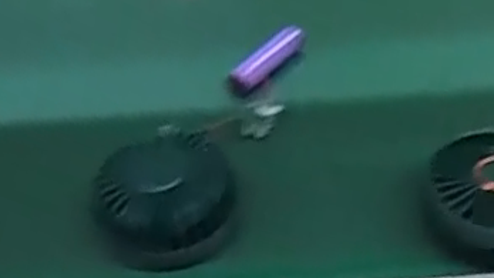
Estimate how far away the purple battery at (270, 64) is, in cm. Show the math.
Edge pixels: (231, 89), (303, 30)
Physical size ≈ 6.9 cm
Size in pixels = sqrt((303 - 231)^2 + (89 - 30)^2) = 93 px
Focal length ≈ 840 px
Depth = focal length * physical size / size in pixels = 840 * 6.9 / 93 = 62.3 cm
